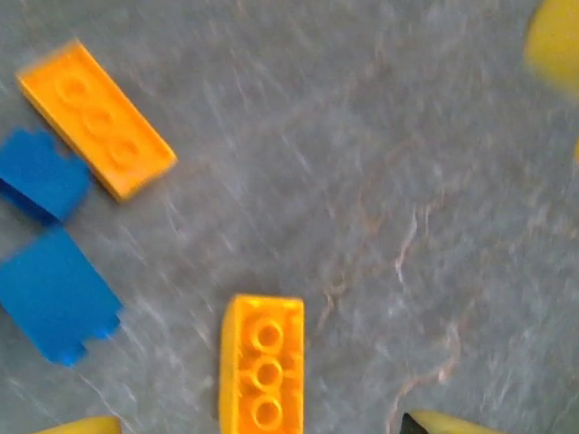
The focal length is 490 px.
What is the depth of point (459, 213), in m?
0.29
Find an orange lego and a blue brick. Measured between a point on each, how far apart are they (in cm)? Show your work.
Orange lego: at (69, 89), depth ~ 20.5 cm
Blue brick: at (48, 287), depth ~ 17.0 cm
Difference across the image ~ 8.2 cm
Depth difference = 20.5 - 17.0 = 3.5 cm
Total distance = sqrt(difference across the image**2 + depth difference**2) = sqrt(8.2**2 + 3.5**2) = 8.9 cm
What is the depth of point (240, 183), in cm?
24.0
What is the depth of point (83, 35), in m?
0.22
